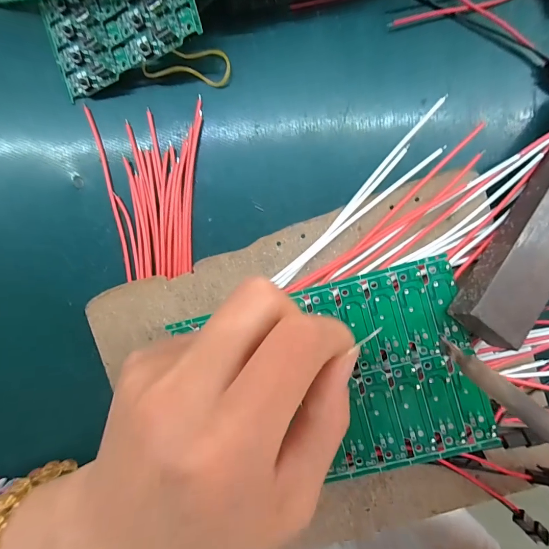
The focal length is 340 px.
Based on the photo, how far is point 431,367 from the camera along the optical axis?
159 mm

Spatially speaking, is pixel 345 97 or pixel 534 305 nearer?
pixel 534 305

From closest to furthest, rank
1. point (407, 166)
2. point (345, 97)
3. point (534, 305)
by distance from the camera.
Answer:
1. point (534, 305)
2. point (407, 166)
3. point (345, 97)

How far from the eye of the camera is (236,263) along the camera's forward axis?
0.18m

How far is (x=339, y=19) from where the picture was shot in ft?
0.63

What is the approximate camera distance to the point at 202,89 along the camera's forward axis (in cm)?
19.6

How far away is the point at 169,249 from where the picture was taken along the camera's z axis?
199 mm

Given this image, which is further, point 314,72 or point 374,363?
point 314,72

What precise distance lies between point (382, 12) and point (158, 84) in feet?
0.44

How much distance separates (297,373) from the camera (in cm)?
9.7

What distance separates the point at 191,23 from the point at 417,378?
8.08 inches

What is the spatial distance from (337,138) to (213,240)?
93 mm

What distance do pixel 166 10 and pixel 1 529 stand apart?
0.805ft

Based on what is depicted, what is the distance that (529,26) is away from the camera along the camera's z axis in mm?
188

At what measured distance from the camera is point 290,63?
19.2 centimetres

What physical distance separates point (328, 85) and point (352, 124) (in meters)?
0.03

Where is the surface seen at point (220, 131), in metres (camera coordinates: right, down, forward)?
(-0.032, -0.083, 0.197)

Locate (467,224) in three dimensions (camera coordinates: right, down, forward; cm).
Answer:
(9.7, -2.5, 17.1)

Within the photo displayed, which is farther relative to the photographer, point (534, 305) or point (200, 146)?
point (200, 146)

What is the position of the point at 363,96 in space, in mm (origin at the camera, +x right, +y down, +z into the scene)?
(50, -101, 193)

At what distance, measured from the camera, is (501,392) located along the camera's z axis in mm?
123

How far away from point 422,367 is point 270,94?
16.7cm

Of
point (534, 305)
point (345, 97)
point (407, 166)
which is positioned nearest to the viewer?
point (534, 305)
